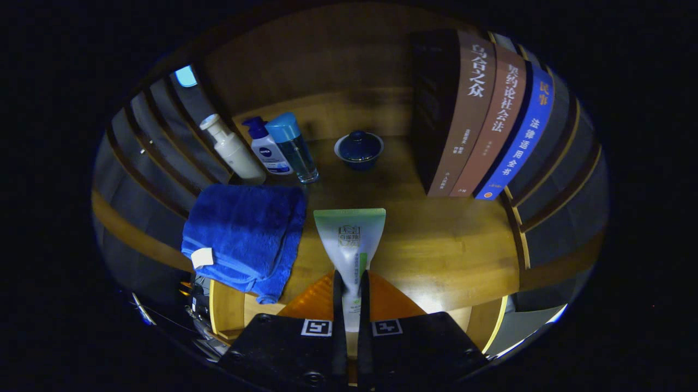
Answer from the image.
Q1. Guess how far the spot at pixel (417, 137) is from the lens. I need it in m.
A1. 0.282

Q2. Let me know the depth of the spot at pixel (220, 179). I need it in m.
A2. 0.288

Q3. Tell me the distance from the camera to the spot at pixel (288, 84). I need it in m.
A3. 0.228

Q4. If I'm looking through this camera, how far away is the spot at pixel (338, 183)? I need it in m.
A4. 0.290

